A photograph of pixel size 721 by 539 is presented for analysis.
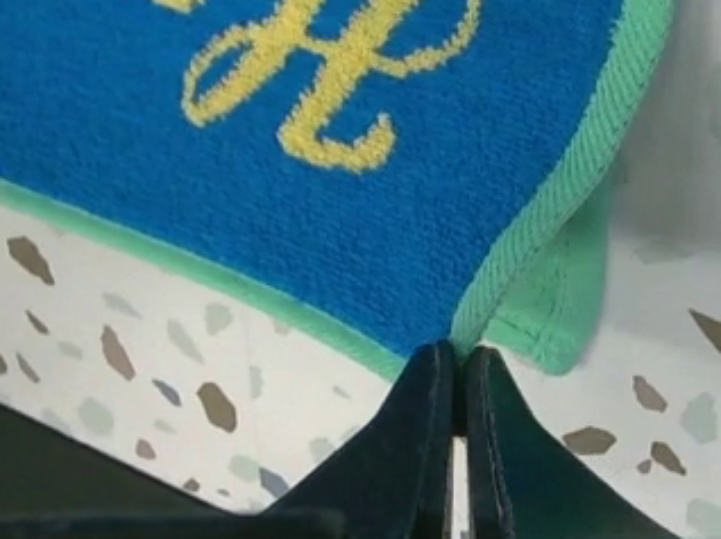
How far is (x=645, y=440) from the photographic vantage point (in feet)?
0.657

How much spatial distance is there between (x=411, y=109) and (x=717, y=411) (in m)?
0.092

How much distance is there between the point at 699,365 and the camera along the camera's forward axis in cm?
18.3

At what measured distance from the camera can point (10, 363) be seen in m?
0.341

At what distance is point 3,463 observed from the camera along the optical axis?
37.9 centimetres

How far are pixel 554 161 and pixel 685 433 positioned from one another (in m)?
0.075

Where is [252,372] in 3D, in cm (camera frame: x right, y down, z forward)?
(-3.1, 3.0, 26.6)

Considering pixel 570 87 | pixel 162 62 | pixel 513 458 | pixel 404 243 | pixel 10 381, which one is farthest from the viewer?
pixel 10 381

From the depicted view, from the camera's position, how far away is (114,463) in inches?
13.23

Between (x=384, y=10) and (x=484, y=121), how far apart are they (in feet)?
0.096

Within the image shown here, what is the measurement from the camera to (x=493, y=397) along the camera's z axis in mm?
115

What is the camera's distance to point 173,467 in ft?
1.041

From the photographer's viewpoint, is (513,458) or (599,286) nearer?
(513,458)

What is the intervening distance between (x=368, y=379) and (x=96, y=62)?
4.07 inches

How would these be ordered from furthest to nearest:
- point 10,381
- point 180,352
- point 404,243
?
point 10,381, point 180,352, point 404,243

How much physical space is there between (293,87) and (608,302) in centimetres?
8.0

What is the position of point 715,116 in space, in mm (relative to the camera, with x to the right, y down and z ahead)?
(64, -28, 155)

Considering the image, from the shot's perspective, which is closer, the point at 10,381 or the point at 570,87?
the point at 570,87

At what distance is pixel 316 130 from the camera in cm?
18.6

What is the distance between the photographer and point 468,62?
0.166 meters

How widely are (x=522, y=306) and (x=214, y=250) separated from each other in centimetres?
7.0

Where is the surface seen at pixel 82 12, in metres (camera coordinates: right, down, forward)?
(-0.063, -0.059, 0.211)

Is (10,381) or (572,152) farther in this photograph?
(10,381)
